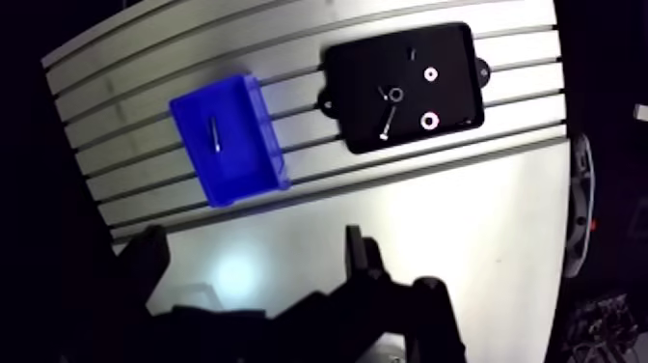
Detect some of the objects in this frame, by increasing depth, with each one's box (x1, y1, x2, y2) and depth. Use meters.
1. black tray: [318, 23, 490, 154], 0.467 m
2. metal washer: [420, 111, 440, 130], 0.492 m
3. blue plastic bin: [170, 75, 290, 207], 0.506 m

